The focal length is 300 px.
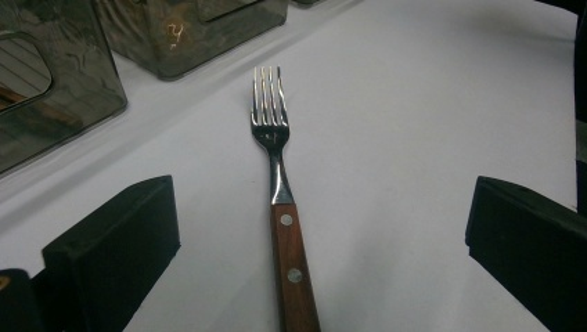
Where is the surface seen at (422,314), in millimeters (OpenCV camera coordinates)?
(56, 65, 130)

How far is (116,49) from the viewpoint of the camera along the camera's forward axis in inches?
8.93

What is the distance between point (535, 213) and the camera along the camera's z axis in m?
0.07

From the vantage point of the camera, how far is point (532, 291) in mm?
69

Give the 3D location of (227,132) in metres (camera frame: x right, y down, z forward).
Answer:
(-0.042, -0.021, 0.190)

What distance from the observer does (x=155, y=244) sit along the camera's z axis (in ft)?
0.25

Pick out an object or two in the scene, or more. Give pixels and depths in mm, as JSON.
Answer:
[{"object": "fork", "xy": [280, 201], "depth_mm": 153}]

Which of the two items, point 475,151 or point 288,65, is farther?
point 288,65

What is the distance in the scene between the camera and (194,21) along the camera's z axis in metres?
0.20

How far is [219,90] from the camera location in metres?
0.22

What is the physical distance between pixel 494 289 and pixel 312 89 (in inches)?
6.63

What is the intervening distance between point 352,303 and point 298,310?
2.7 cm

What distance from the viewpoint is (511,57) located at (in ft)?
1.01

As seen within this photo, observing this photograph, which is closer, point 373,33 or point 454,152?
point 454,152

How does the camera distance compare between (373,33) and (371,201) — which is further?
(373,33)

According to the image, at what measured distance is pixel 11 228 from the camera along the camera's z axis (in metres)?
0.13

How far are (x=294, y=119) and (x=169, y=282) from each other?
0.408ft

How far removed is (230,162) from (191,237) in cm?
5.0
